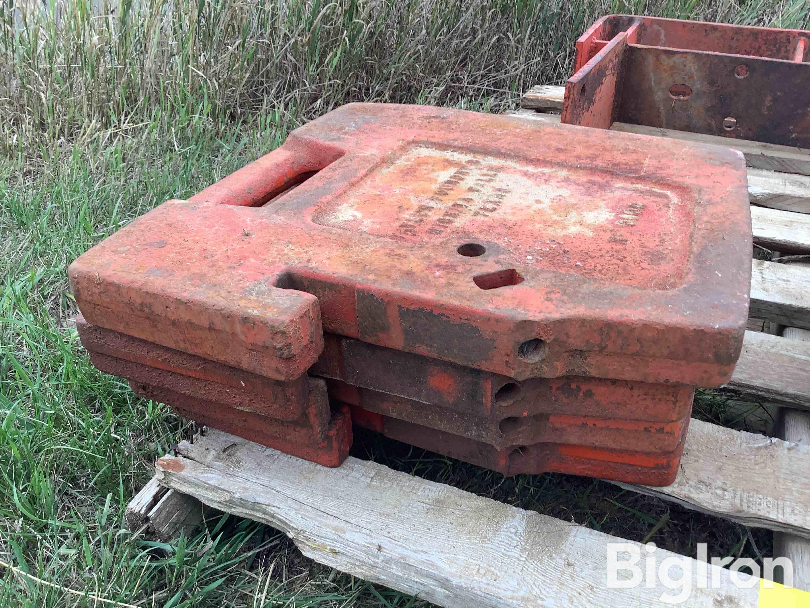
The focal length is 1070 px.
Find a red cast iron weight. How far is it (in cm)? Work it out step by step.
Location: (449, 249)
Edges: (70, 269), (750, 245)
Apparent size = sqrt((750 - 70)^2 + (269 - 245)^2) = 680 px
Real size ≈ 48.5 cm
Depth = focal length * real size / apparent size = 1070 * 48.5 / 680 = 76.3 cm
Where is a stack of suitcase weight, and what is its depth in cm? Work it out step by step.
Location: (381, 373)
Edges: (80, 305), (688, 412)
Apparent size = sqrt((688 - 80)^2 + (412 - 305)^2) = 617 px
Real size ≈ 44.3 cm
Depth = focal length * real size / apparent size = 1070 * 44.3 / 617 = 76.8 cm
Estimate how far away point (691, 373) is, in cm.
69.9
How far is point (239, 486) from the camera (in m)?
0.832
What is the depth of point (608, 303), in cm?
70.1
